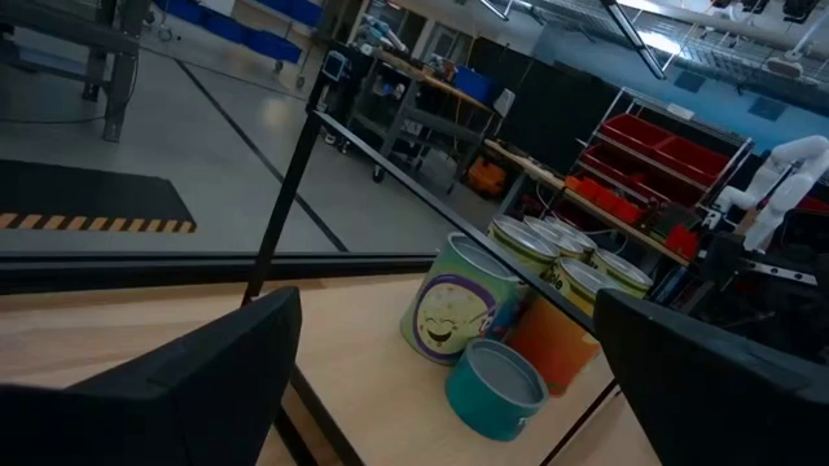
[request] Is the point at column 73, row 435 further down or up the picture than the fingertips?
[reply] down
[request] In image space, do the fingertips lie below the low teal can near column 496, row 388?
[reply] no
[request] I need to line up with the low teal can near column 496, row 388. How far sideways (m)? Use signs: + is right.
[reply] 0.042
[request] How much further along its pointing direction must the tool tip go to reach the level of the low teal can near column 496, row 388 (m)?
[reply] 0.128
